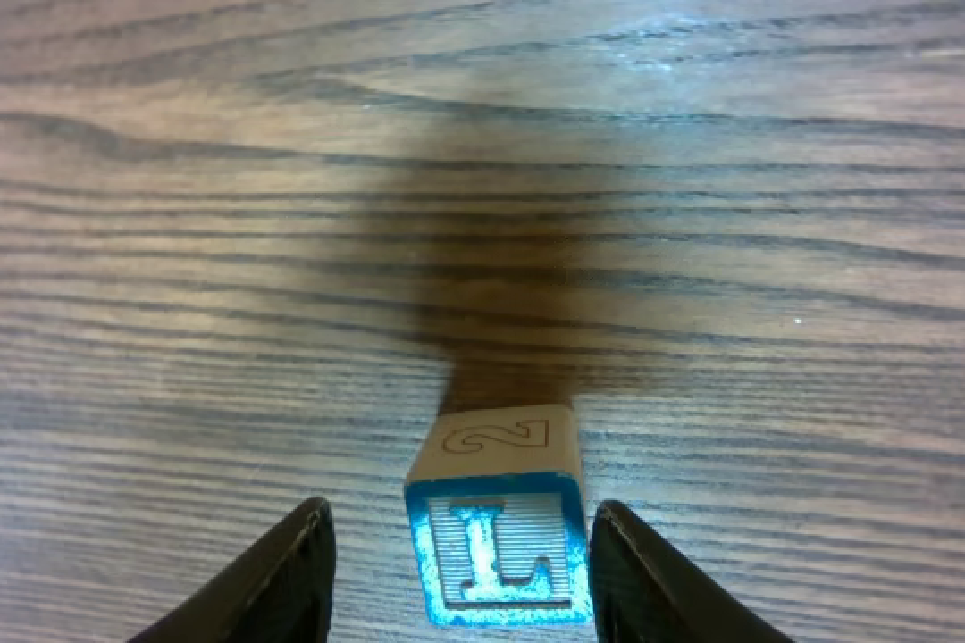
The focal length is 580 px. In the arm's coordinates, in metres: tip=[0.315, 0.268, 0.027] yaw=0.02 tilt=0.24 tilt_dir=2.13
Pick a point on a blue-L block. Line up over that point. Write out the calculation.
Blue-L block: at (494, 533)
Going straight down, the gripper lands at: (459, 525)
Offset right in the image ≈ 0.006 m
Offset up in the image ≈ -0.001 m
Image right, in the arm's axes = (cos(yaw), sin(yaw)) = (cos(0.02), sin(0.02)) = (1.000, 0.020)
Image up, in the arm's axes = (-sin(yaw), cos(yaw)) = (-0.020, 1.000)
Move = offset right * image right + offset up * image up = 0.006 * (1.000, 0.020) + (-0.001) * (-0.020, 1.000) = (0.006, -0.001) m
Target = tip + move = (0.315, 0.268) + (0.006, -0.001) = (0.321, 0.267) m
Length of the move = sqrt(0.006^2 + (-0.001)^2) = 0.006 m
Lined up already (within 0.02 m)? 0.006 < 0.02, so yes
